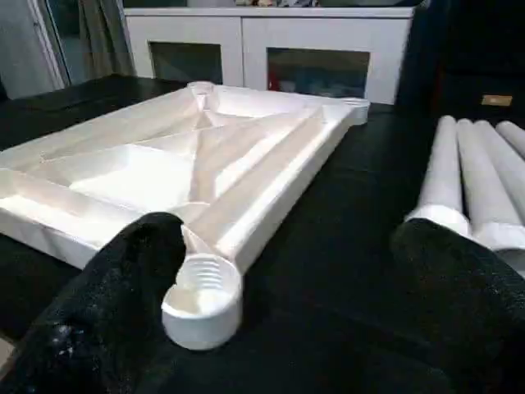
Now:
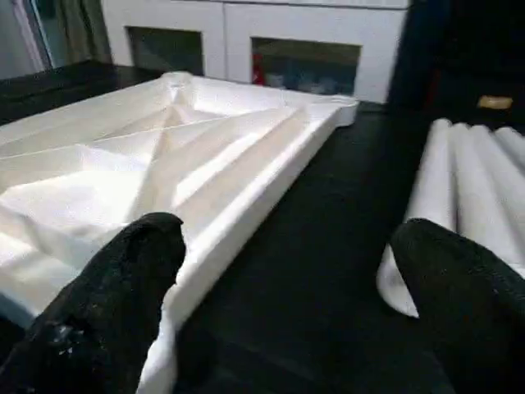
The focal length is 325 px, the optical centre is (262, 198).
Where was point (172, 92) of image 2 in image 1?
[200, 99]
